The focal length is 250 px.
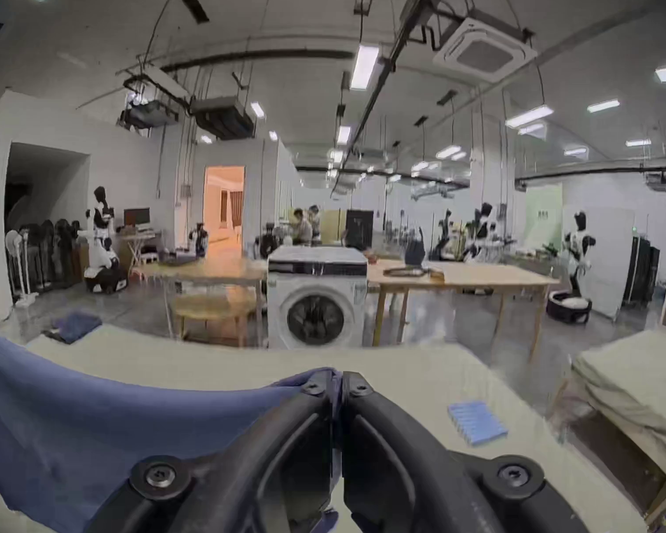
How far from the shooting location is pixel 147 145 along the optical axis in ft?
14.91

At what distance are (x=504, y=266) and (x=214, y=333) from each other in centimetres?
297.3

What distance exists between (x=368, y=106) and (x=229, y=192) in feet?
13.50

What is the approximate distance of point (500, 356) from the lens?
1918mm

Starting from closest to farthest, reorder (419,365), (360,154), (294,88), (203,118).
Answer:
(419,365)
(203,118)
(294,88)
(360,154)

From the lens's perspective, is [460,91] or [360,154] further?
[360,154]

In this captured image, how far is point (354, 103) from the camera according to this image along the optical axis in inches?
290.55

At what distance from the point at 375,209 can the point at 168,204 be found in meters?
6.08

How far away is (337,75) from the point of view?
5769mm

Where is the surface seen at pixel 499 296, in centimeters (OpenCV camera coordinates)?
(292.5, 53.9, 376.8)

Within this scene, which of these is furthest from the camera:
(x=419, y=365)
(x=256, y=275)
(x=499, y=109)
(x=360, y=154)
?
(x=360, y=154)

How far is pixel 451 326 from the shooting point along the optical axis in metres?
2.69

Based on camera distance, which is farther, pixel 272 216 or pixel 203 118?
pixel 272 216

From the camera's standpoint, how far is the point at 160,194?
5.07m

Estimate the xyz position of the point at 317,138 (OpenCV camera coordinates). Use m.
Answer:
(-0.550, -4.561, 8.174)

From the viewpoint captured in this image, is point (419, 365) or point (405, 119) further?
point (405, 119)

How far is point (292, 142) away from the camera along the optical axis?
321.82 inches

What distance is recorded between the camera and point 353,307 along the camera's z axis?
1492 mm

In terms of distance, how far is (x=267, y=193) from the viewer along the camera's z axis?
607.2 cm

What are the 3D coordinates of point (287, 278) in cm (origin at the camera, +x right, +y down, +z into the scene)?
(-26.2, 7.1, 142.2)

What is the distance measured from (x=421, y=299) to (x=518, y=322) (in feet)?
5.12

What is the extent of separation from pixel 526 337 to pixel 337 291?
2.42 metres

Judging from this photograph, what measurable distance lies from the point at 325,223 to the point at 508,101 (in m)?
6.86
